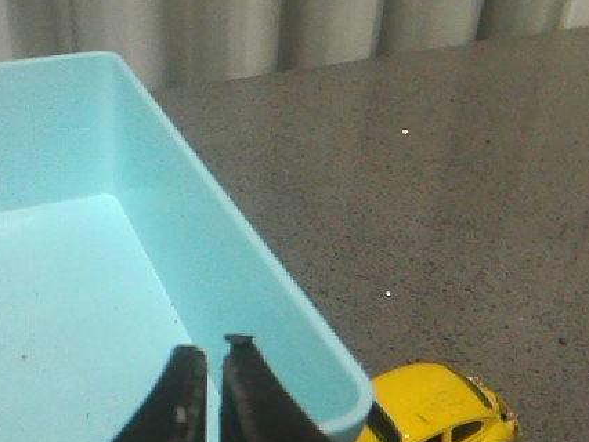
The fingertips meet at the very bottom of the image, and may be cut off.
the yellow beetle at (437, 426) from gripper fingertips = 188 millimetres
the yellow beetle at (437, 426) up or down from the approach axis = down
